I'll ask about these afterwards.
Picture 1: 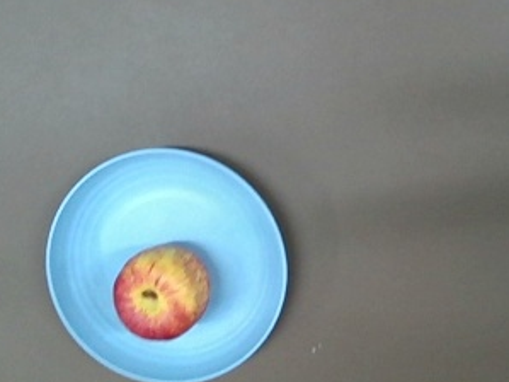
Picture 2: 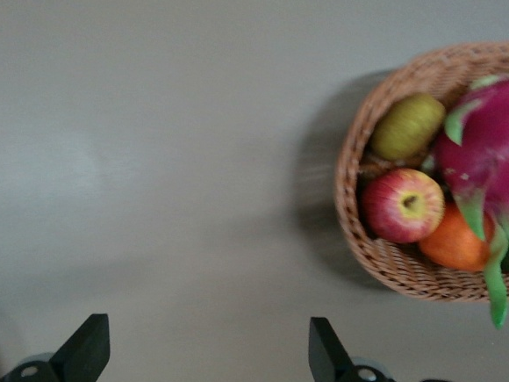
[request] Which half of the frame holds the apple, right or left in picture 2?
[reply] Right
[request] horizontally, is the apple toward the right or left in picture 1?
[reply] Left
